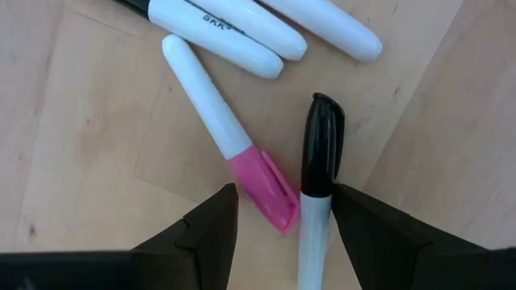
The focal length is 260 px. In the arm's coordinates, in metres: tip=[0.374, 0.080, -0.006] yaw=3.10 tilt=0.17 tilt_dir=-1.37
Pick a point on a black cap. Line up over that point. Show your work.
Black cap: at (320, 153)
Going straight down, the gripper lands at: (284, 193)
Offset right in the picture ≈ 0.013 m
Offset up in the picture ≈ 0.020 m
Picture right, in the arm's axes = (cos(yaw), sin(yaw)) = (cos(3.10), sin(3.10)) = (-0.999, 0.042)
Picture up, in the arm's axes = (-sin(yaw), cos(yaw)) = (-0.042, -0.999)
Move = offset right × picture right + offset up × picture up = 0.013 × (-0.999, 0.042) + 0.020 × (-0.042, -0.999) = (-0.014, -0.019) m
New position = tip + move = (0.374, 0.080) + (-0.014, -0.019) = (0.360, 0.061) m
Length of the move = √((-0.014)² + (-0.019)²) = 0.024 m
Lined up already (within 0.02 m)? 0.024 ≥ 0.02, so no
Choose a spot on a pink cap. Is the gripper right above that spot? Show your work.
Pink cap: at (264, 187)
Going straight down, the gripper lands at: (284, 193)
Offset right in the picture ≈ -0.007 m
Offset up in the picture ≈ 0.006 m
Picture right, in the arm's axes = (cos(yaw), sin(yaw)) = (cos(3.10), sin(3.10)) = (-0.999, 0.042)
Picture up, in the arm's axes = (-sin(yaw), cos(yaw)) = (-0.042, -0.999)
Move = offset right × picture right + offset up × picture up = -0.007 × (-0.999, 0.042) + 0.006 × (-0.042, -0.999) = (0.007, -0.006) m
New position = tip + move = (0.374, 0.080) + (0.007, -0.006) = (0.381, 0.074) m
Length of the move = √(0.007² + (-0.006)²) = 0.009 m
Lined up (within 0.02 m)? 0.009 < 0.02, so yes
